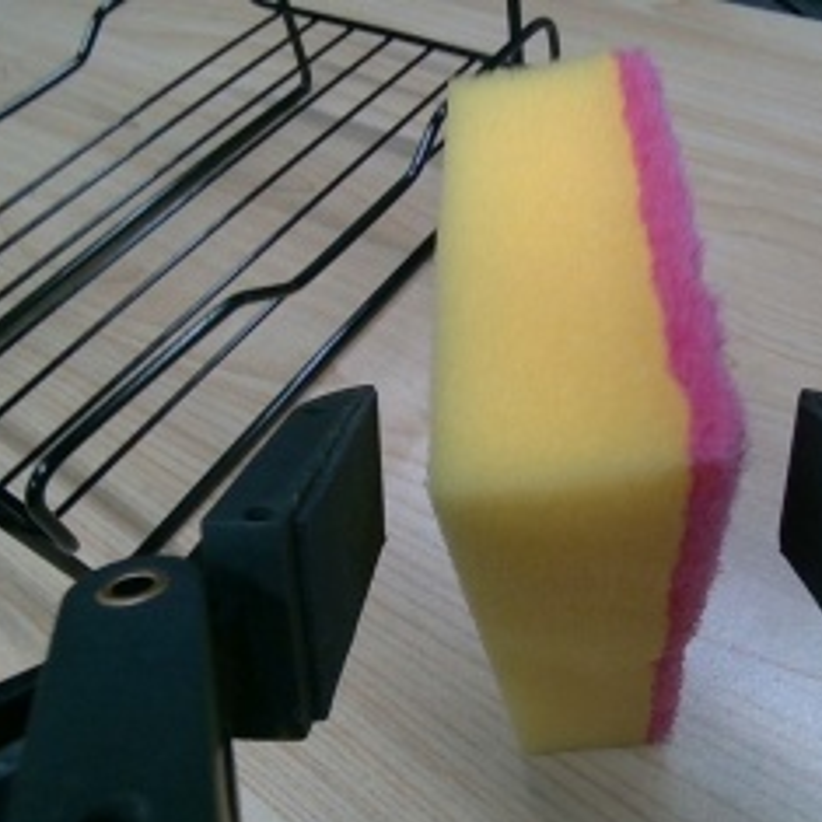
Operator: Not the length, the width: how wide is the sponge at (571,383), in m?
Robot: 0.029 metres
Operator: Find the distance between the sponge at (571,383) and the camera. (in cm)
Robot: 7.3 centimetres
